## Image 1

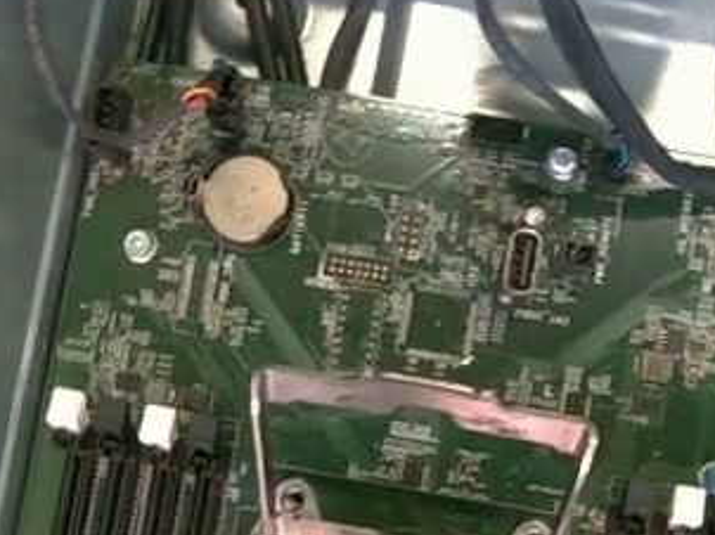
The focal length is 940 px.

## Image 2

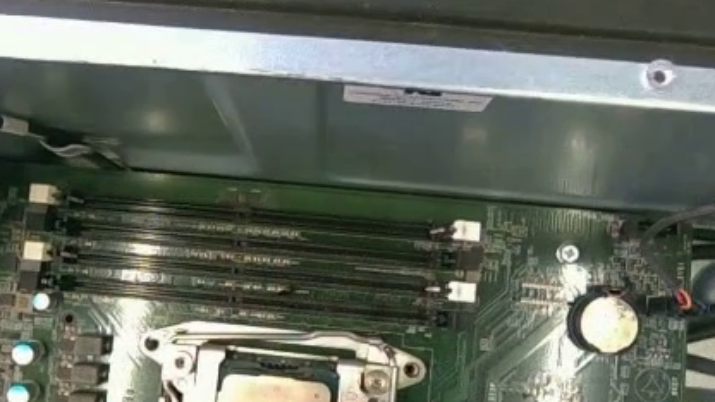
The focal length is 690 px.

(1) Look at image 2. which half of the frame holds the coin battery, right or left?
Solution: right
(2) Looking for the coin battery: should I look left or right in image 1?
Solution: left
